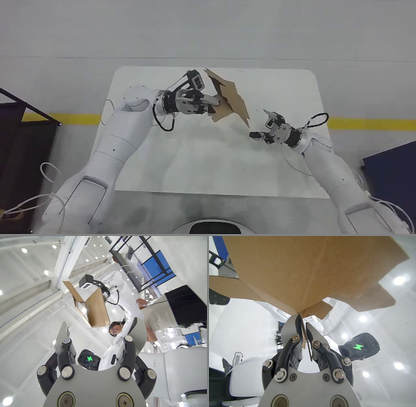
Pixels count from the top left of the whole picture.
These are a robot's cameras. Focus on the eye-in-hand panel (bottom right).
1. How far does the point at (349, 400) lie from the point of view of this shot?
0.048 metres
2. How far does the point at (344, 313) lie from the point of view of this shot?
5.560 metres
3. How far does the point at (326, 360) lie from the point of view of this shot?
0.074 metres
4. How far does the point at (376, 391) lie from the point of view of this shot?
3.181 metres
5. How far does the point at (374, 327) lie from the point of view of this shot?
3.796 metres
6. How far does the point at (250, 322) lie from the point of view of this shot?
2.365 metres
